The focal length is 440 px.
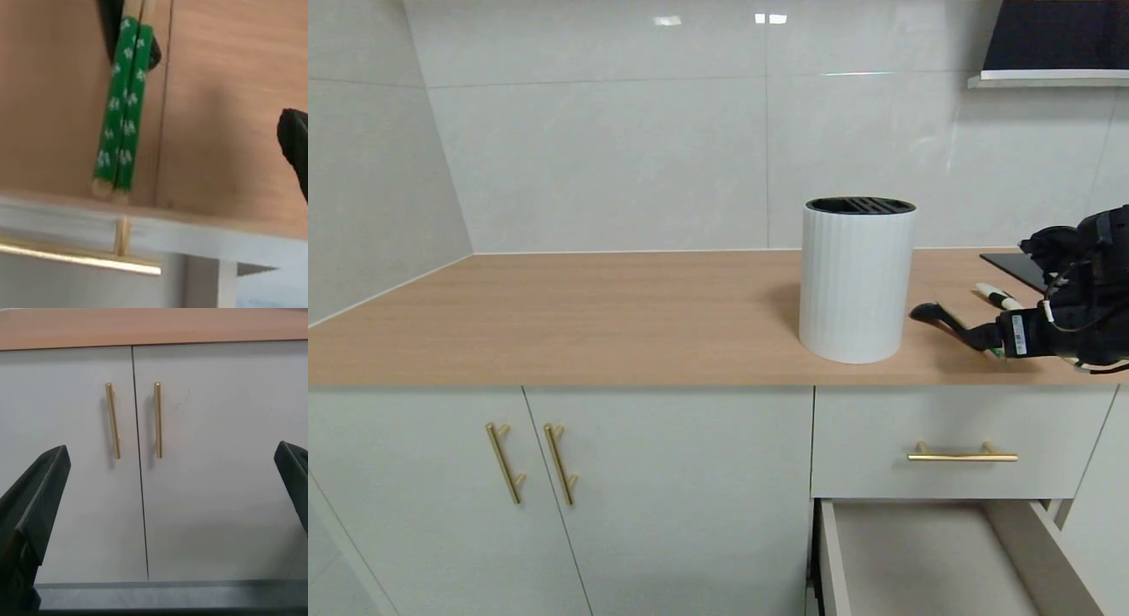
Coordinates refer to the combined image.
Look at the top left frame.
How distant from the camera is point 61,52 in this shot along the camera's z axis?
177 mm

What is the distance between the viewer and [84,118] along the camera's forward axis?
6.67 inches

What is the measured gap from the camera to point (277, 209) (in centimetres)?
17.1

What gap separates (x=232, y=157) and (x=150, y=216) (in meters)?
0.039

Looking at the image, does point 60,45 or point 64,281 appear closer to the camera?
point 60,45

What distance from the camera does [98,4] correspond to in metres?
0.188

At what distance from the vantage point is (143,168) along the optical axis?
0.167 meters

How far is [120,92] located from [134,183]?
0.115 ft

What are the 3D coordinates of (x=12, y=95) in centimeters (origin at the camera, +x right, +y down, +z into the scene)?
(-5.5, -2.3, 16.7)

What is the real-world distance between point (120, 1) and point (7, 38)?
51 mm

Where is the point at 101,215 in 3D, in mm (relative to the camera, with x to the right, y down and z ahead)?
(-20, 23, 166)

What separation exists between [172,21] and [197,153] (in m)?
0.059

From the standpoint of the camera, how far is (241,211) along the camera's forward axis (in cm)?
16.9

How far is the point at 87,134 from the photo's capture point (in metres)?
0.167

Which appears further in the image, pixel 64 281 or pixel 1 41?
pixel 64 281

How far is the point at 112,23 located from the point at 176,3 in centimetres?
3.0

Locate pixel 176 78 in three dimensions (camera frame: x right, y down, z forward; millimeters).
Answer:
(8, -30, 180)

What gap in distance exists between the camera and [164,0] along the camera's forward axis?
0.193m

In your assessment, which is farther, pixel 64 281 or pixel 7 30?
pixel 64 281

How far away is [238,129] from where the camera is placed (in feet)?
0.582
